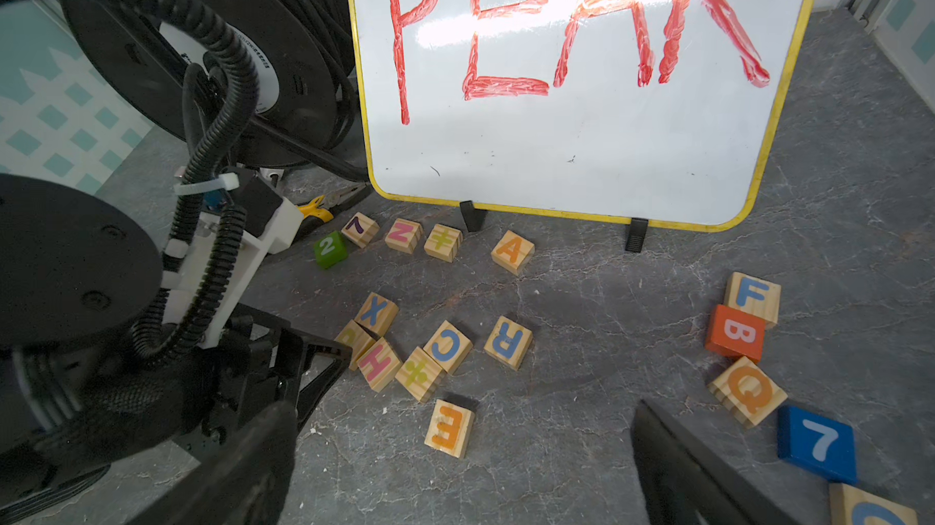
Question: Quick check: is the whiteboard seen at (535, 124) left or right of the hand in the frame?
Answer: right

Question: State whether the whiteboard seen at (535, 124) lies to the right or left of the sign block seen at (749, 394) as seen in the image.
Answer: left

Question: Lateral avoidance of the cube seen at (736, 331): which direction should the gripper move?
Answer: left

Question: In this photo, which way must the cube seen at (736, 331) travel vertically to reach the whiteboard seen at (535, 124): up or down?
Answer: up

